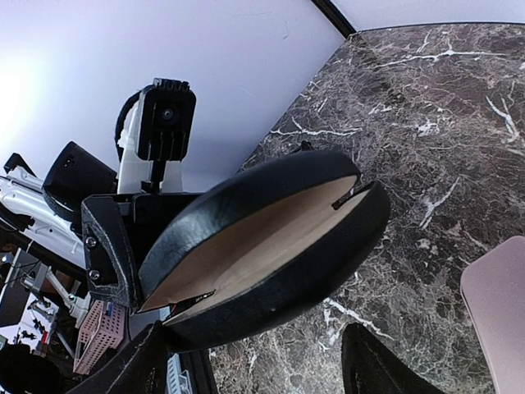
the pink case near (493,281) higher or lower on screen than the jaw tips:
higher
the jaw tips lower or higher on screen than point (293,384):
higher
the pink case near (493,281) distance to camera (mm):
152
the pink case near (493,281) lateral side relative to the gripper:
right
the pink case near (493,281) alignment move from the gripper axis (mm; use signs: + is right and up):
178, -34
